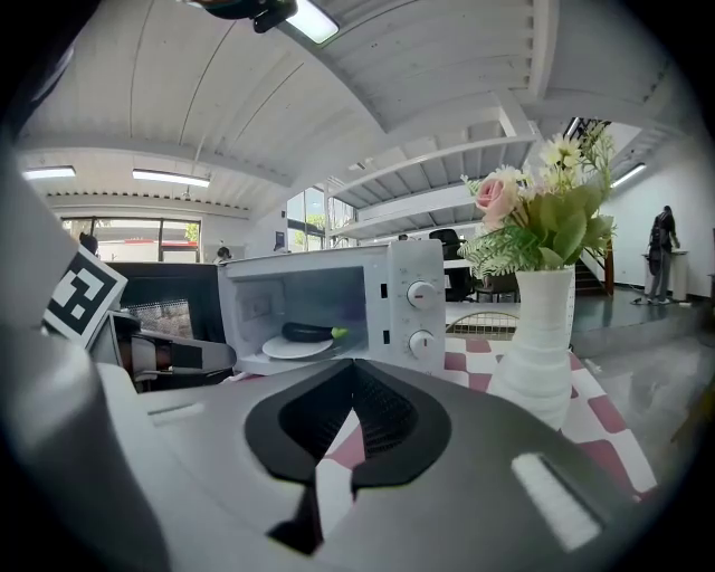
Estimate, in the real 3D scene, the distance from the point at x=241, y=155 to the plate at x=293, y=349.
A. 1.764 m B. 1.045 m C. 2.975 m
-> C.
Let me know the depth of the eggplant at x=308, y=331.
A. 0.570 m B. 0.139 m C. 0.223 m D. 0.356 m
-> D.
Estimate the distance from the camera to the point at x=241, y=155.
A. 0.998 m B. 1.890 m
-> B.
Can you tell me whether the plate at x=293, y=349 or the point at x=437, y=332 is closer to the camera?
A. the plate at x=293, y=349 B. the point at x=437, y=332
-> B.
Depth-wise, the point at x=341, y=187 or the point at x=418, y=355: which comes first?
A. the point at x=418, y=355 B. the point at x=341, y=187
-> A.
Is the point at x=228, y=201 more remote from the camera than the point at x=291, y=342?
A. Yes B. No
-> A.
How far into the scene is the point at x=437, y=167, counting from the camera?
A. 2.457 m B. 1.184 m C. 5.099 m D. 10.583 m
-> B.
